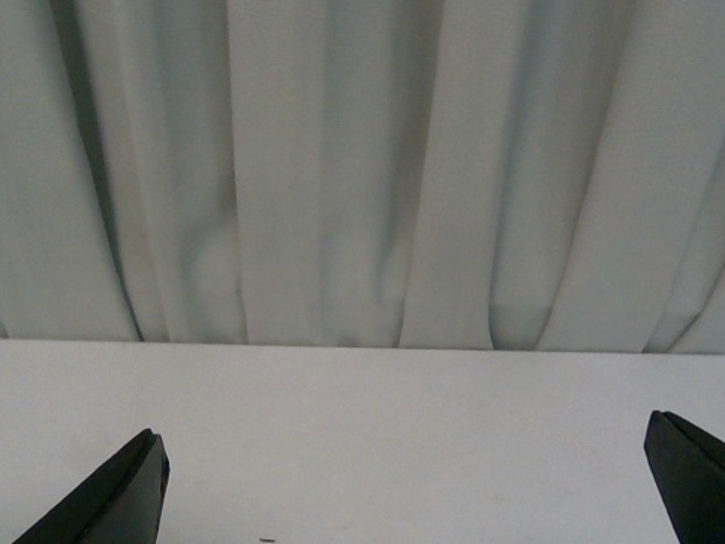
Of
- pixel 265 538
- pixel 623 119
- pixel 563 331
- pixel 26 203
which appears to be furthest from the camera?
pixel 563 331

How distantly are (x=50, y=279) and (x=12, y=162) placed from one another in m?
0.116

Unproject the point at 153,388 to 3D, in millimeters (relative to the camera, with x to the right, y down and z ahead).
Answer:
(-182, 102, 507)

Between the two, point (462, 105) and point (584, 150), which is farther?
point (584, 150)

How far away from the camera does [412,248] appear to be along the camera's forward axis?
49.4 cm

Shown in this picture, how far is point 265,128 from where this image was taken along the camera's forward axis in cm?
42.3

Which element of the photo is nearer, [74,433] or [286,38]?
[286,38]

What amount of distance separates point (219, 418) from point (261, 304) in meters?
0.108

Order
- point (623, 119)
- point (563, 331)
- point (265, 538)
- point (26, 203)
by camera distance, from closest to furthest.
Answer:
point (265, 538) → point (623, 119) → point (26, 203) → point (563, 331)

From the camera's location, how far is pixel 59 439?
1.479 feet

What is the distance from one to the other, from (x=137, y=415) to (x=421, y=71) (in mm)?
348

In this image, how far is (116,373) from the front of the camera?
522 millimetres

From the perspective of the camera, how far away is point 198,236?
499mm

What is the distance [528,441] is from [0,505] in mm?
389

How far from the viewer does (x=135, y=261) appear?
524 millimetres

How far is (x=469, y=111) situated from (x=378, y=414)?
0.800ft

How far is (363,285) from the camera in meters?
0.520

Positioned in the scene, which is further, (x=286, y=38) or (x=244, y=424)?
(x=244, y=424)

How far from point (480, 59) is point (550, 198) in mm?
138

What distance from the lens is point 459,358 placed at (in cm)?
55.4

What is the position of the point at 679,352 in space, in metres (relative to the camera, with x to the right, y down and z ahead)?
(0.297, 0.076, 0.570)

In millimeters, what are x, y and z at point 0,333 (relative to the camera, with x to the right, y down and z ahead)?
(-358, 60, 567)

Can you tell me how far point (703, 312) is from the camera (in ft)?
1.757
